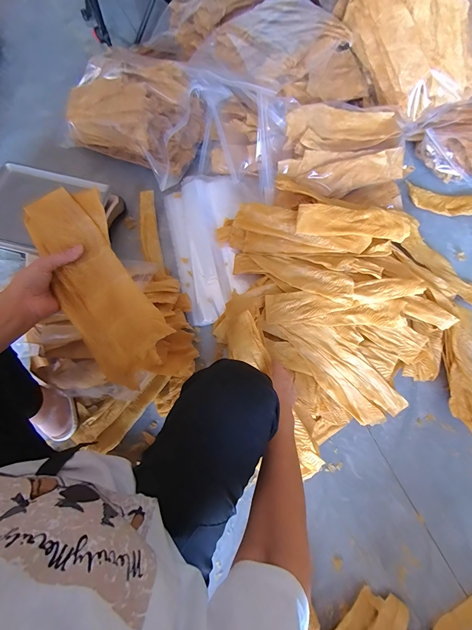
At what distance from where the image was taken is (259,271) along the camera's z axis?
2.569ft

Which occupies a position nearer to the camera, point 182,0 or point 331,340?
point 331,340

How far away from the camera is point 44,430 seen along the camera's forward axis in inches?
24.74

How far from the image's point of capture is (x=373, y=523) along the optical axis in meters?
0.651

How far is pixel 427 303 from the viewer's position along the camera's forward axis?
27.06 inches

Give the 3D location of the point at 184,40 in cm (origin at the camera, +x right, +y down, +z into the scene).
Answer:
(-15.9, -85.1, 90.5)

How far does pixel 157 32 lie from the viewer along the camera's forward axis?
92.8 centimetres

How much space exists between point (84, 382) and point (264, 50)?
0.946 metres

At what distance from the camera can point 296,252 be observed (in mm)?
764

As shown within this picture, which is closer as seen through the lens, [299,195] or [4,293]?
[4,293]

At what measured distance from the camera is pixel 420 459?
0.702m

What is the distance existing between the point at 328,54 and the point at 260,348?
840 millimetres

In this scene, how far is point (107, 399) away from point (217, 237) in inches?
20.64

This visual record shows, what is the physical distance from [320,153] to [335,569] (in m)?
0.991

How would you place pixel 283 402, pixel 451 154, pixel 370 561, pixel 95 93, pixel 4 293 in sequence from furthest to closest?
pixel 451 154 → pixel 95 93 → pixel 370 561 → pixel 283 402 → pixel 4 293

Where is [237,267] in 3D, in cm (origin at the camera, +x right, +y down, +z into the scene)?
(0.4, -13.4, 82.0)

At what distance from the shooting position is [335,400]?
0.700 meters

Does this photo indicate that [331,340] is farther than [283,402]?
Yes

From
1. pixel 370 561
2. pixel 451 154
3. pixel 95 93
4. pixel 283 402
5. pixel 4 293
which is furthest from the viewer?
pixel 451 154

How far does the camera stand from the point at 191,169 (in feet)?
2.983

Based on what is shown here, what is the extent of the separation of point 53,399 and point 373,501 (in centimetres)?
75.1

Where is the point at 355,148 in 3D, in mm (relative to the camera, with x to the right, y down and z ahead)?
(321, -447, 785)

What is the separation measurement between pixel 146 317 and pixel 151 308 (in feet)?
0.047
